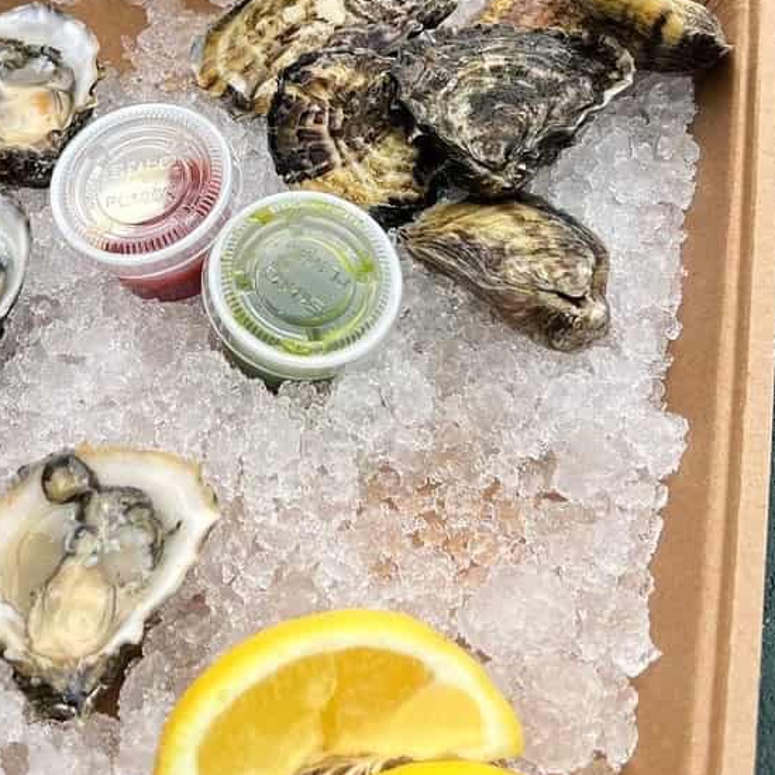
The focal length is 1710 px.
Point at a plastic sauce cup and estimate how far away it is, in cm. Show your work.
Position in the image: (145, 196)
Edge pixels: (143, 296), (148, 102)
Span in pixels = √((148 - 143)² + (296 - 102)²) = 194 px
Real span ≈ 4.8 cm
Distance from the camera = focal length × real span / span in pixels = 1710 × 4.8 / 194 = 42.3 cm
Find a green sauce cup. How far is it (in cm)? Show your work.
Position in the image: (300, 288)
Edge pixels: (207, 314), (398, 259)
Span in pixels = √((398 - 207)² + (314 - 259)²) = 199 px
Real span ≈ 4.6 cm
Distance from the camera = focal length × real span / span in pixels = 1710 × 4.6 / 199 = 39.5 cm
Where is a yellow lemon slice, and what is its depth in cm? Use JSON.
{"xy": [314, 717], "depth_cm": 33.4}
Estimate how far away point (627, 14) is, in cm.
42.2
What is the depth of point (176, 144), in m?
0.43
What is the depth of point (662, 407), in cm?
39.2
